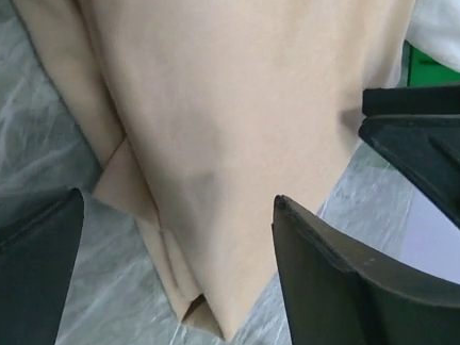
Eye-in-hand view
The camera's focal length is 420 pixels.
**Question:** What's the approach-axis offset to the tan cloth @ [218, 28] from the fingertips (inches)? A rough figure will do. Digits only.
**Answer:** 2

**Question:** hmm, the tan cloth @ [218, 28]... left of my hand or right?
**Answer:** right

